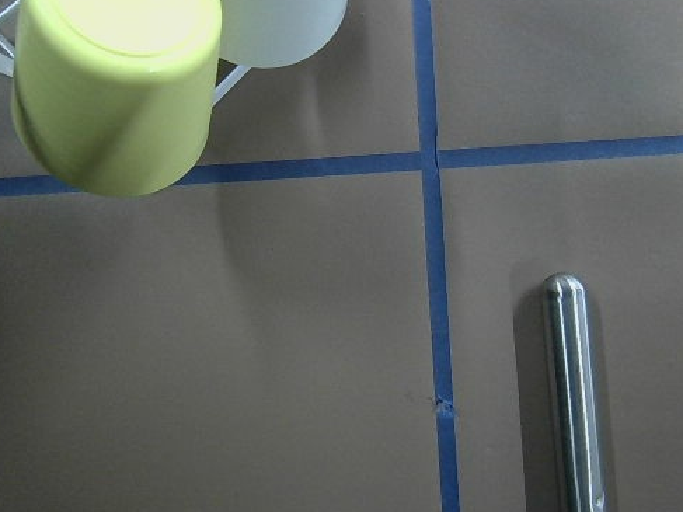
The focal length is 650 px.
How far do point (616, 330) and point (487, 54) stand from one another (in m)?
0.164

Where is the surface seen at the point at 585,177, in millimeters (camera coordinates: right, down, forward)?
(131, -42, 346)

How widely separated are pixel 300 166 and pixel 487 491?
0.665ft

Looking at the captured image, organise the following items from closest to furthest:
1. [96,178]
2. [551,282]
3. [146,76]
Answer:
[146,76] < [96,178] < [551,282]

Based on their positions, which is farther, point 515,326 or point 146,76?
point 515,326

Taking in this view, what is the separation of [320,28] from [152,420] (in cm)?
22.2

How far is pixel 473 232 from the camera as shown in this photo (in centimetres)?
34.7

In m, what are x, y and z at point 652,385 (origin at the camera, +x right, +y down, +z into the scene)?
(0.169, 0.070, 0.349)

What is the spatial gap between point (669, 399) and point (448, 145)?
0.602 feet

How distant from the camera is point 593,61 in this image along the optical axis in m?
0.344

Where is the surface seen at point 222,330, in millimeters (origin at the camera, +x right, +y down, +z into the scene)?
(-63, 40, 350)

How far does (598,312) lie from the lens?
0.348m

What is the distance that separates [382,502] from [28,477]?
190 mm

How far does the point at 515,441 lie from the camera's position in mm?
350

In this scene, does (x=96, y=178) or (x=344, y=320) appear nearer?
(x=96, y=178)

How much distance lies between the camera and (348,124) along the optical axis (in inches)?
13.63

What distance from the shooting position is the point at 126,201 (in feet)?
1.144

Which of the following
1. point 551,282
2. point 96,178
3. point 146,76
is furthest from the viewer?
point 551,282

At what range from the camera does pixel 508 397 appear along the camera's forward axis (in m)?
0.350

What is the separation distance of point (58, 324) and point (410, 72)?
0.753 feet

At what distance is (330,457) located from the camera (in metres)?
0.352

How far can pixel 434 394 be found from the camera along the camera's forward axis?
350mm

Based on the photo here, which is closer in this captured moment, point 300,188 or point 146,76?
point 146,76
